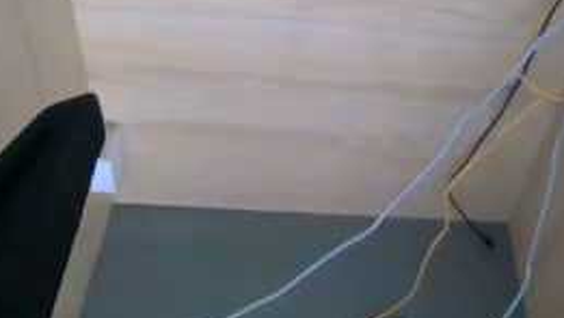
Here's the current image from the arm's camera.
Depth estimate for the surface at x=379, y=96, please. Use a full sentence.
The camera sees the surface at x=379, y=96 at a depth of 107.8 cm.
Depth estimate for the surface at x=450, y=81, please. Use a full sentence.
The camera sees the surface at x=450, y=81 at a depth of 105.1 cm.
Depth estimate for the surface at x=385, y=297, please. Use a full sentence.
The camera sees the surface at x=385, y=297 at a depth of 116.3 cm.
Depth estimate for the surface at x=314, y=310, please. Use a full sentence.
The camera sees the surface at x=314, y=310 at a depth of 114.8 cm.
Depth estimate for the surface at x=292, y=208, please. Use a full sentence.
The camera sees the surface at x=292, y=208 at a depth of 126.1 cm.
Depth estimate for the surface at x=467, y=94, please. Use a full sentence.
The camera sees the surface at x=467, y=94 at a depth of 106.6 cm.
